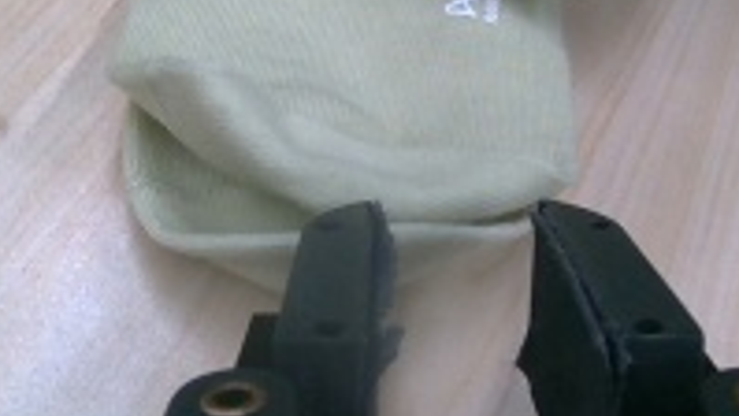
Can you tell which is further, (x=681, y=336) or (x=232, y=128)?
(x=232, y=128)

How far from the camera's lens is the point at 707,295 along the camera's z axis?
0.148 m

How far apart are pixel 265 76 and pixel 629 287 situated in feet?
0.208

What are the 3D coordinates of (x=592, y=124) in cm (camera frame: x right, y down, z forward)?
(4.4, -1.7, 16.0)

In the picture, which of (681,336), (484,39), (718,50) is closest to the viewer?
(681,336)

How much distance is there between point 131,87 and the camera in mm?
106

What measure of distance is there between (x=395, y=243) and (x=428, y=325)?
1.12 inches

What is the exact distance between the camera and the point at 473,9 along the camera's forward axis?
0.461 feet

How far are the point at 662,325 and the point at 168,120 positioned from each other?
0.221 ft

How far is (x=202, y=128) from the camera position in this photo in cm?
10.4

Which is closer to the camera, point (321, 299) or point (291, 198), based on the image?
point (321, 299)

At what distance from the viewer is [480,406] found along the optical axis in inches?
4.93

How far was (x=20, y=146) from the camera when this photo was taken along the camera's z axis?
0.126 meters

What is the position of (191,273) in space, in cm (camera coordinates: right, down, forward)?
(-2.5, 0.9, 11.4)

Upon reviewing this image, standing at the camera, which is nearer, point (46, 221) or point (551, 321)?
point (551, 321)

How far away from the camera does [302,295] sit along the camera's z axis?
79mm

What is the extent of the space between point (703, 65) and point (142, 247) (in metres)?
0.128

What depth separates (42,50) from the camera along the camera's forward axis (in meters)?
0.135

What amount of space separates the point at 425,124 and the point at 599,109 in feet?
0.180

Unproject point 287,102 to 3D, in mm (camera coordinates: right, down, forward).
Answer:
(-12, -15, 115)

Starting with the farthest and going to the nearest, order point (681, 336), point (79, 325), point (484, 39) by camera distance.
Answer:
point (484, 39), point (79, 325), point (681, 336)

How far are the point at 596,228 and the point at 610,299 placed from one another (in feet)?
0.050

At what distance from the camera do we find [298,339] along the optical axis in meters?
0.072
